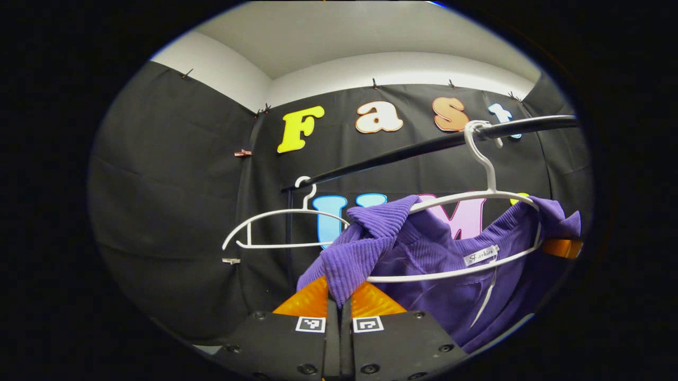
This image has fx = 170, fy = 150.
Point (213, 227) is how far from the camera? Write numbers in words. Seventy-four centimetres.
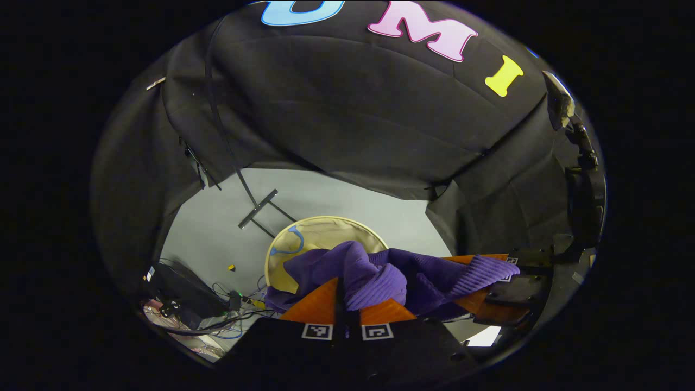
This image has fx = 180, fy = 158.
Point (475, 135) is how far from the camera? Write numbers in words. Sixty-five centimetres.
